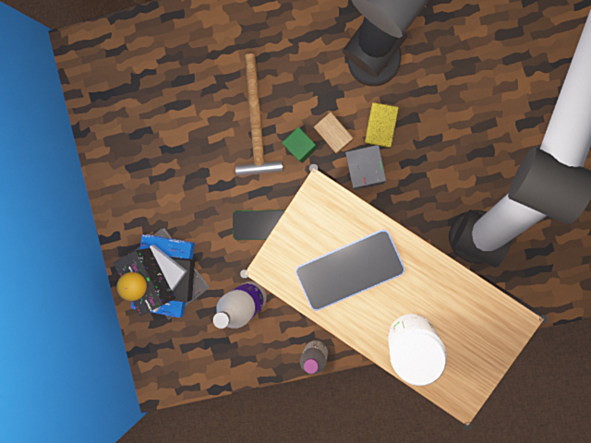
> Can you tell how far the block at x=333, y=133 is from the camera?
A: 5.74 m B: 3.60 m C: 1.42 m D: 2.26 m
C
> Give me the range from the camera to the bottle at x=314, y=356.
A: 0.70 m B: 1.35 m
B
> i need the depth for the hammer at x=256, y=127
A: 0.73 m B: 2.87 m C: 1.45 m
C
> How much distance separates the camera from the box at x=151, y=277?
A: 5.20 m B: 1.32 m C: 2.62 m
B
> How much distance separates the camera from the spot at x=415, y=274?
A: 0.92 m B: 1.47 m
A
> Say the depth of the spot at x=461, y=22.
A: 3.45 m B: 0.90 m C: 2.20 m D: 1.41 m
D
